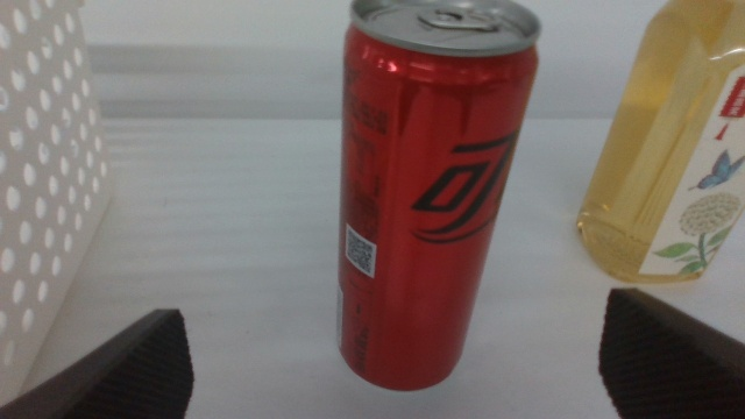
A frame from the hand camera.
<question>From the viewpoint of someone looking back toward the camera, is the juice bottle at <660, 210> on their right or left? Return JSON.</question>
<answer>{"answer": "left"}</answer>
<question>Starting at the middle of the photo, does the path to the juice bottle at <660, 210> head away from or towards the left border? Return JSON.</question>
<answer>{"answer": "away from"}</answer>
